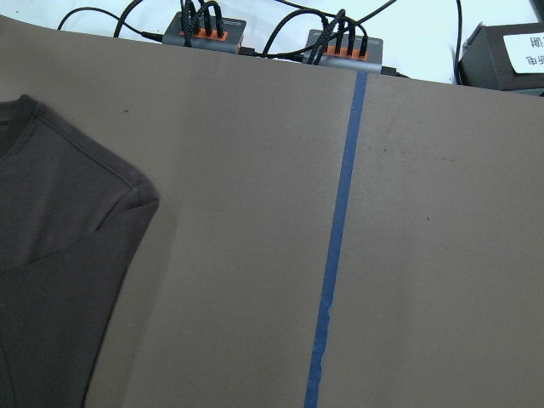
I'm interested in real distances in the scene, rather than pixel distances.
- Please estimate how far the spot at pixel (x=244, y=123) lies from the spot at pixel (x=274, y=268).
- About 13.8 cm
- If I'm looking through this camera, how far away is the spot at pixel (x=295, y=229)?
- About 34.1 cm
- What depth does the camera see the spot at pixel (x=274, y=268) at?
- About 33.3 cm
